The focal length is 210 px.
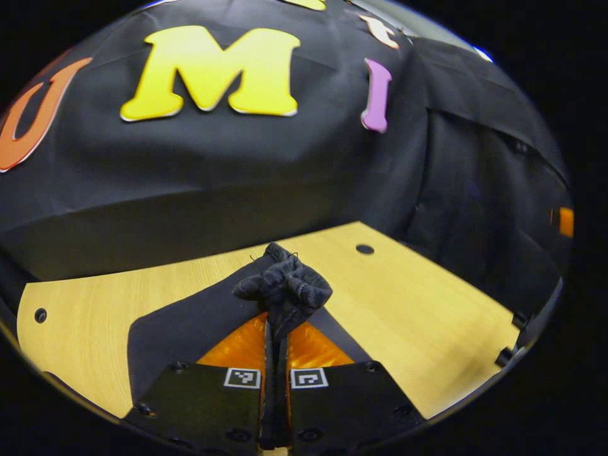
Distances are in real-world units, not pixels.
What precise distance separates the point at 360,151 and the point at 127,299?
0.720 metres

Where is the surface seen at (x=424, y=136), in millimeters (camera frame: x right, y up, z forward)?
(596, 499, 766)

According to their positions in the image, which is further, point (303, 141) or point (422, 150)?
point (422, 150)

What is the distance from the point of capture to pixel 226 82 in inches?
10.47

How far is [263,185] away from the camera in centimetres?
42.7

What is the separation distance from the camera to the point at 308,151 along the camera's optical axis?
0.454 meters

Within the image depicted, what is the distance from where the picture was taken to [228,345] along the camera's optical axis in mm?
85

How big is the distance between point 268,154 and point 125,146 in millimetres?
290

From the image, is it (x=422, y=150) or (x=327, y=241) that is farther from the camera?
(x=422, y=150)

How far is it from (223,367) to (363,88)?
691mm

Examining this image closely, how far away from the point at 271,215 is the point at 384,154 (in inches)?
18.95

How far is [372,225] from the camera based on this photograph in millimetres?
806

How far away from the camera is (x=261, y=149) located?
1.254ft

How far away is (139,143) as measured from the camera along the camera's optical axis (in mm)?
232

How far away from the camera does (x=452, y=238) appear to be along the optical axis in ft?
2.735

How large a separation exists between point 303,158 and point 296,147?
0.036 meters

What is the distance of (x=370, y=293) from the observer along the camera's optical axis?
383 mm

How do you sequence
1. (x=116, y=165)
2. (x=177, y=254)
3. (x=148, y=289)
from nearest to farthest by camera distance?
(x=116, y=165) < (x=148, y=289) < (x=177, y=254)

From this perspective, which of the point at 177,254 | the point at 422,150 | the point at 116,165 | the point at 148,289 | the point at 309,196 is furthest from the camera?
the point at 422,150

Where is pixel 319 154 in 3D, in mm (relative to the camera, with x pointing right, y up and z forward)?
(42, 208, 476)

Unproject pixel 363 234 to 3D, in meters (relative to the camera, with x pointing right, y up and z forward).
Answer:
(0.193, -0.021, 0.632)

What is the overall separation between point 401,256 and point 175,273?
1.895 feet

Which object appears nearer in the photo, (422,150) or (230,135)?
(230,135)
